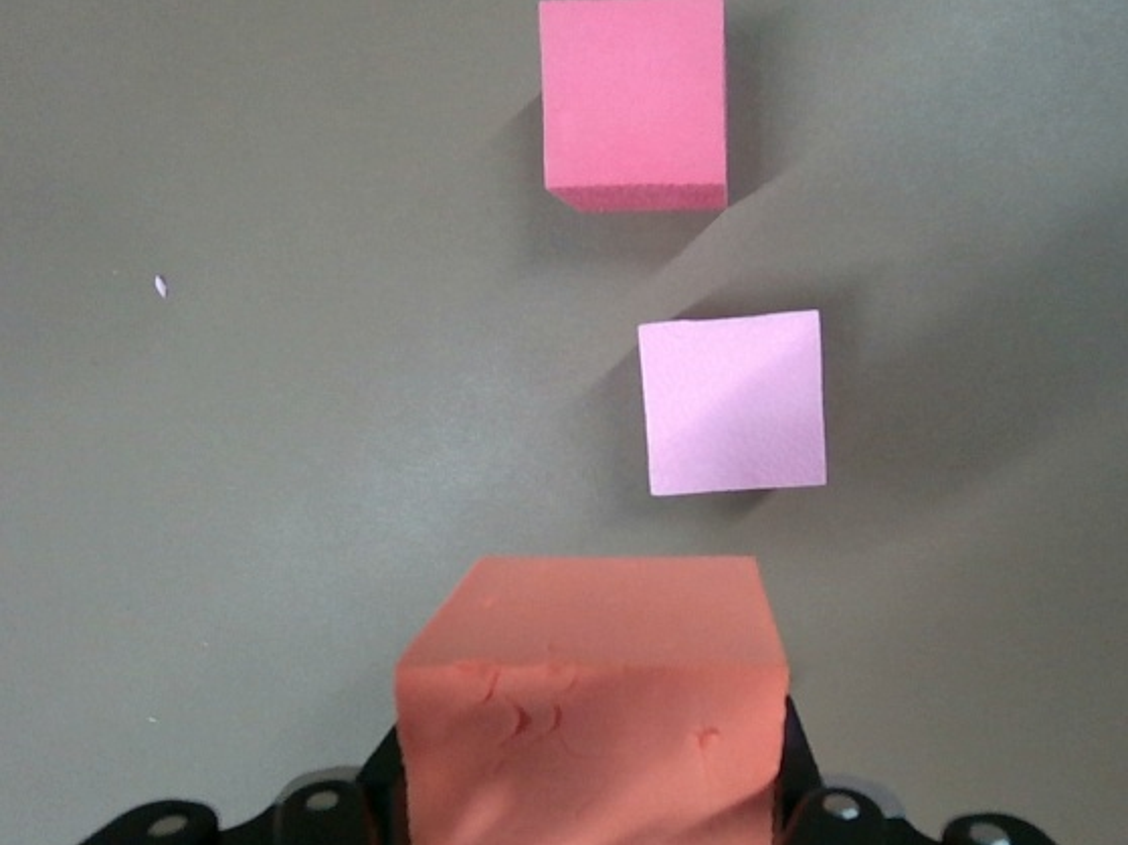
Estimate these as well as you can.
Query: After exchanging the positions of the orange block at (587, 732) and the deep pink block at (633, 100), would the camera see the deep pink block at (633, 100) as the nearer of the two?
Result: Yes.
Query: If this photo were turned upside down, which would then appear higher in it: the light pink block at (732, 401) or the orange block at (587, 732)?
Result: The orange block.
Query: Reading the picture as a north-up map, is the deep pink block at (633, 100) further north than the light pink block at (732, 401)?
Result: Yes.
